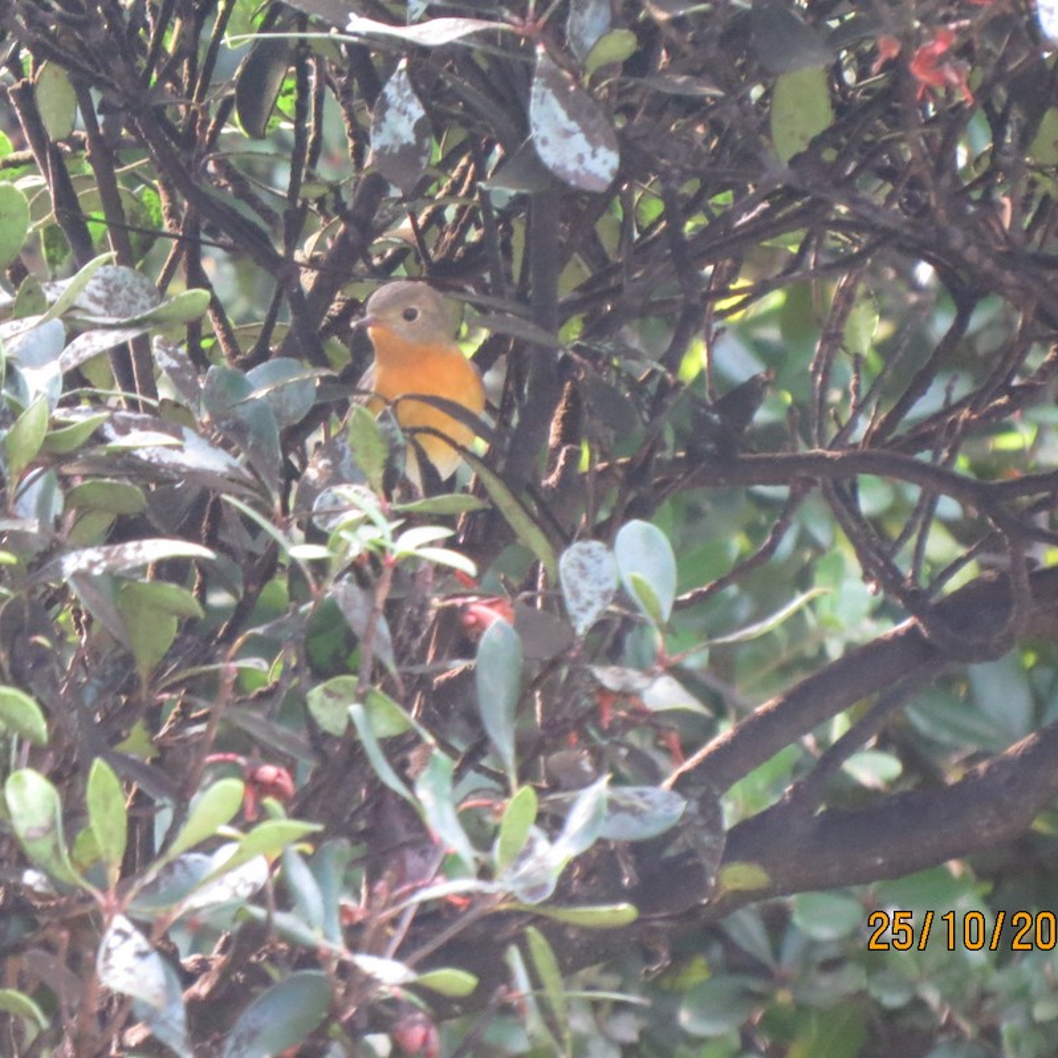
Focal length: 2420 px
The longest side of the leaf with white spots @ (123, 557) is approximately 6.6 centimeters.
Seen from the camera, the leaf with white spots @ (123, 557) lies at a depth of 94.6 centimeters.
